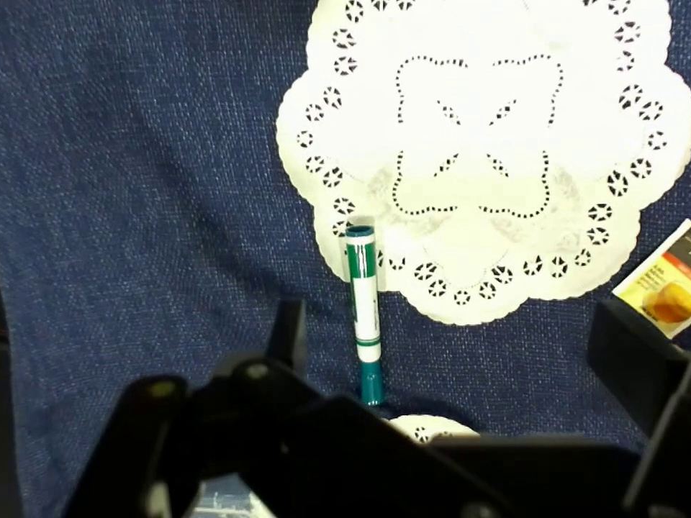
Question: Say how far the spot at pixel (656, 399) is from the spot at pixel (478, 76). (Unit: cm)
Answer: Around 24.3 cm.

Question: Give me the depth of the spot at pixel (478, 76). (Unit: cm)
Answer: Around 32.2 cm.

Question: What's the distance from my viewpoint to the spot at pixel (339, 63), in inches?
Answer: Around 13.0 in.

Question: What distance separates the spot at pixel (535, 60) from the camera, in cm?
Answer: Around 31.6 cm.

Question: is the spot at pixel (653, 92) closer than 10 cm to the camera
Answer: Nope.

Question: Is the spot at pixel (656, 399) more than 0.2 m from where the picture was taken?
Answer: Nope.

